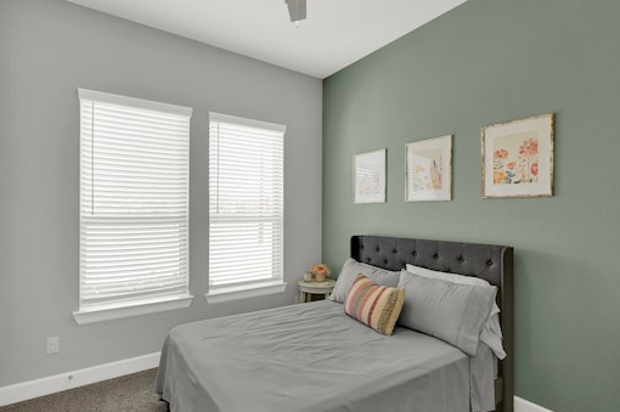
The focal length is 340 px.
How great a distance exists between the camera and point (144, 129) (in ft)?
9.54

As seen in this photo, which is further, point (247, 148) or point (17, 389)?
point (247, 148)

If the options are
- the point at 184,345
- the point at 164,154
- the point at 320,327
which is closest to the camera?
the point at 184,345

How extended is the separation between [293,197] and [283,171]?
317 mm

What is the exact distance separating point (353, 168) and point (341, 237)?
0.80 meters

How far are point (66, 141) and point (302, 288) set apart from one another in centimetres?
255

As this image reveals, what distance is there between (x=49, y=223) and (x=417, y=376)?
2.75 meters

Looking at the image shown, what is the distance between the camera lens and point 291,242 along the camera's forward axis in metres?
3.92

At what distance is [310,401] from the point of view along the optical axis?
4.98 ft

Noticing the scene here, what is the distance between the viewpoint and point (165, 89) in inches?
119

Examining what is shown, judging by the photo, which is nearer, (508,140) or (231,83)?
(508,140)

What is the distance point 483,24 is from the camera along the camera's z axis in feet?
8.87

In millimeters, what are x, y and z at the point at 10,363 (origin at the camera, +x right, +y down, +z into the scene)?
(-2183, 1150, 2318)

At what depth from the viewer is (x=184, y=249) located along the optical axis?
10.3 feet

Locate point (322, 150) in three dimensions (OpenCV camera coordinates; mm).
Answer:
(139, -681, 4224)

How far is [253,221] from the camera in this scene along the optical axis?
11.8ft

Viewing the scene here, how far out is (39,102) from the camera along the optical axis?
2453mm

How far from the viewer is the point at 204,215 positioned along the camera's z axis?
3236 millimetres

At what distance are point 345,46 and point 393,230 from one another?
1.85m

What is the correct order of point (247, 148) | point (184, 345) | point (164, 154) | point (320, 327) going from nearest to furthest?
point (184, 345) → point (320, 327) → point (164, 154) → point (247, 148)

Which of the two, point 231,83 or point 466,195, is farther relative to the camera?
point 231,83

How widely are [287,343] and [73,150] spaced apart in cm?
221

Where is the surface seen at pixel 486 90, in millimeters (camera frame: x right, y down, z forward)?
(1303, -858, 2676)
